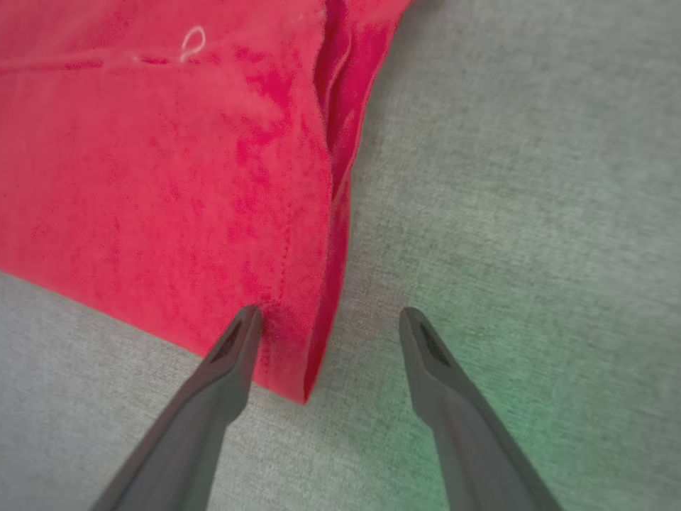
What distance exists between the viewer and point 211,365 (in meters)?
0.081

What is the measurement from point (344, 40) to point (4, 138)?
0.486 feet

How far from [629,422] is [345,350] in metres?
0.084

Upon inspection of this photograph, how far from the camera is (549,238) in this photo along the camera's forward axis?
106 millimetres

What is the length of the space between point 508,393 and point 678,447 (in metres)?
0.048

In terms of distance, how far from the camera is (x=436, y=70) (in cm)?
11.4

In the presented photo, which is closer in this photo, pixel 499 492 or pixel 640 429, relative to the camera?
pixel 499 492

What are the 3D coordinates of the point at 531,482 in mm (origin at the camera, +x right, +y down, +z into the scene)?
(31, 37, 58)

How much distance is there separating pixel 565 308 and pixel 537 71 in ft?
0.240

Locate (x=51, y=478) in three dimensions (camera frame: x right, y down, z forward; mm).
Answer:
(-121, 94, 136)

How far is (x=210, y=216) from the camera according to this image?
0.389 ft

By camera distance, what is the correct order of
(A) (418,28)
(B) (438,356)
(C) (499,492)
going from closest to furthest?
(C) (499,492) < (B) (438,356) < (A) (418,28)

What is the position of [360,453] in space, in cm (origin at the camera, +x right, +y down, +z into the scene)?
(0.6, 6.3, 11.2)

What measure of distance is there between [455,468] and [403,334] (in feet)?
0.120

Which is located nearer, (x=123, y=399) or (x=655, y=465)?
(x=655, y=465)

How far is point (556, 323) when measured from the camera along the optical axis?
104 mm

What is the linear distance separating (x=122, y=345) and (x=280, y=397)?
0.065 meters

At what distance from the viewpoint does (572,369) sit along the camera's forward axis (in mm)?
103

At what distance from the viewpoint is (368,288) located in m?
0.113

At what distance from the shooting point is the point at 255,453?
0.385 ft

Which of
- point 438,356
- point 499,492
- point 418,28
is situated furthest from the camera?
point 418,28

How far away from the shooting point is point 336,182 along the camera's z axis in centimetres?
11.3

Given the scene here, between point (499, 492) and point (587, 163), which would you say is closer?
point (499, 492)
